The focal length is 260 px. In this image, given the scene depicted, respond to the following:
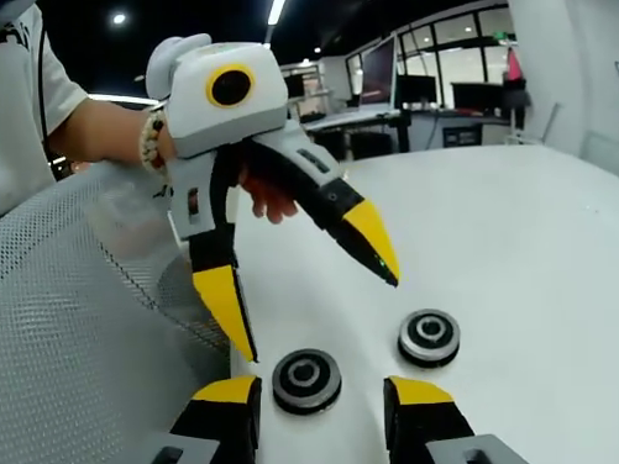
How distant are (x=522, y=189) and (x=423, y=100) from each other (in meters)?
2.49

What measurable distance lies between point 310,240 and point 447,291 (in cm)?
17.3

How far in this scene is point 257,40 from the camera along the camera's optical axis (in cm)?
348.7

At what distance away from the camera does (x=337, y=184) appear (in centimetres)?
15.2

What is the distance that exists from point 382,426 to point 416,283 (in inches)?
5.25

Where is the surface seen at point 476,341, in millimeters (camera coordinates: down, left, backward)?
(77, -119, -147)

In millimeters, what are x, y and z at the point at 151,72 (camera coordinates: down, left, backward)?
(-100, 98, -117)

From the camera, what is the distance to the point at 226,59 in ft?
0.37

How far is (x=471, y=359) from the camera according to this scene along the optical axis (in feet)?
0.44

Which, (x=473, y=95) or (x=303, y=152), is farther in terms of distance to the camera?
(x=473, y=95)

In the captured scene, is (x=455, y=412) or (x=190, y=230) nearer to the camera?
(x=455, y=412)

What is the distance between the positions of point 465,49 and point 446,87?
0.73 metres

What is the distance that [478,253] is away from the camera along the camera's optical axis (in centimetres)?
23.3

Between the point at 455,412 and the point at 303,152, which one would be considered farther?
the point at 303,152

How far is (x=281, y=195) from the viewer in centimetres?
18.5

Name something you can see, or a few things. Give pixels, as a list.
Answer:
- rubber ring [281,384]

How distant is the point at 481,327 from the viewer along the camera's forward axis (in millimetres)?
155

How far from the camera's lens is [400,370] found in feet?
0.47
